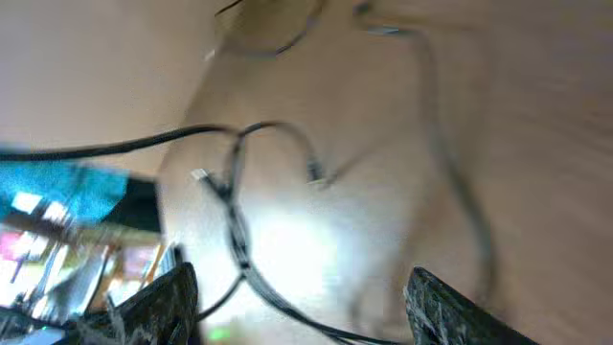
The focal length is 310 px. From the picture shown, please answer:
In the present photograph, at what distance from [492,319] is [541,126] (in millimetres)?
214

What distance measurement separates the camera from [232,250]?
1.592 feet

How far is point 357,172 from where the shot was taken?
1.106 feet

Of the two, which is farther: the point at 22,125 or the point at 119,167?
the point at 119,167

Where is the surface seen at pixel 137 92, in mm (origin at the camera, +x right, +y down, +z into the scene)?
(-414, -195, 768)

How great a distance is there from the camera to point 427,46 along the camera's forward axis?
12.36 inches

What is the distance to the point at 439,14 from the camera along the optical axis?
1.029 ft

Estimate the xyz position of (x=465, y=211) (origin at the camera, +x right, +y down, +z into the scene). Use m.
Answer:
(0.127, 0.032, 0.244)

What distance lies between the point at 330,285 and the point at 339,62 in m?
0.278

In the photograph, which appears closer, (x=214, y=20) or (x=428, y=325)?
(x=428, y=325)

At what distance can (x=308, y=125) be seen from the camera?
42.6 centimetres

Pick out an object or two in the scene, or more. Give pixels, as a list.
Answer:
- cables (235, 220)

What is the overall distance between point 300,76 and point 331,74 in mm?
74

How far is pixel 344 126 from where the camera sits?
1.221 feet

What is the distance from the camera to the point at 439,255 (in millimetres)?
249

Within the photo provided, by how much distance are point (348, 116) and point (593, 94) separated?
0.219 m

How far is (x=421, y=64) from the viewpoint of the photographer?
1.027 feet

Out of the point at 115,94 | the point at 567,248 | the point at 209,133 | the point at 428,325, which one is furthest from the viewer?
the point at 115,94
